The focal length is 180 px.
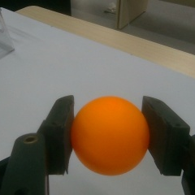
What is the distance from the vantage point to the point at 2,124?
21.6cm

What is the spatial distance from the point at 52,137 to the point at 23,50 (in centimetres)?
30.3

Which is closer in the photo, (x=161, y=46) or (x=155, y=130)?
(x=155, y=130)

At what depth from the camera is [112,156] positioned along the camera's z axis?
0.240 feet

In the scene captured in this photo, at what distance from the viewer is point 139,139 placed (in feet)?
0.252

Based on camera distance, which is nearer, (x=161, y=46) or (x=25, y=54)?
(x=25, y=54)

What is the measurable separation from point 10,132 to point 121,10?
5.456 ft

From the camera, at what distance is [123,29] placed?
177.1 cm

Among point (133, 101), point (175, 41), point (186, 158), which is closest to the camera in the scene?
point (186, 158)

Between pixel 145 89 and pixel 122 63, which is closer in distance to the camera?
pixel 145 89

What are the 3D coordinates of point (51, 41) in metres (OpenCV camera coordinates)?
(-0.091, -0.112, 0.348)

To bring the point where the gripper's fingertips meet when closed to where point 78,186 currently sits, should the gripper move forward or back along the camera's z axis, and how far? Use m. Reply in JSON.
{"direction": "forward", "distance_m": 0.057}

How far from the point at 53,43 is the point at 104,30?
0.458ft

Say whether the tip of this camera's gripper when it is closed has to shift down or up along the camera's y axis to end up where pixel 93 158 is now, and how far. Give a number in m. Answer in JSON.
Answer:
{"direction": "down", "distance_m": 0.019}

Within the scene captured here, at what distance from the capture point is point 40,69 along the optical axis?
0.944 feet

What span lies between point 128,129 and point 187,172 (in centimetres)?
2.7

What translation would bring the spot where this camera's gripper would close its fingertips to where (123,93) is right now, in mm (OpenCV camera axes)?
(31, -13, 138)

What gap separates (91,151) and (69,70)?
224 mm

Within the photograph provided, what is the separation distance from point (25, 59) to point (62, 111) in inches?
10.26

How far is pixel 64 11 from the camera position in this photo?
4.344ft

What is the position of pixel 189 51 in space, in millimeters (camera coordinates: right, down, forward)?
(786, -392, 1526)

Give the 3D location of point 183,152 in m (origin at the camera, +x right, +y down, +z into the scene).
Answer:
(0.034, 0.022, 0.070)

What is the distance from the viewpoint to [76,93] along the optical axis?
251 millimetres

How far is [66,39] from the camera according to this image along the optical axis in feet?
1.150

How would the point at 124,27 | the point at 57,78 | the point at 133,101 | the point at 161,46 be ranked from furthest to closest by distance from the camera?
the point at 124,27 > the point at 161,46 > the point at 57,78 > the point at 133,101

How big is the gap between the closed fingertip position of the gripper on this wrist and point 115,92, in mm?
142

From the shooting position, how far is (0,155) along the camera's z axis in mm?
189
